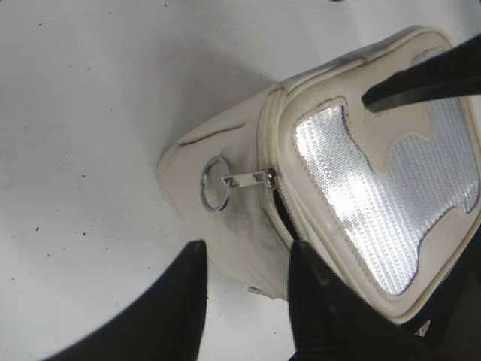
- What lateral offset do the fingertips have to make up to be aligned with the zipper seen at (272, 195)? Measure in centimeters.
- right 1.2 centimetres
- Does the direction the gripper faces take it within 2.9 centimetres of the bag seen at (244, 259)? (Y/N)
- N
- The zipper seen at (272, 195) — how far ahead of the fingertips along the approach axis? Measure in centimeters.
- ~5.0 centimetres
- I want to know how far the bag seen at (244, 259) is from the camera. Measure in centimeters.
- ~21.9 centimetres
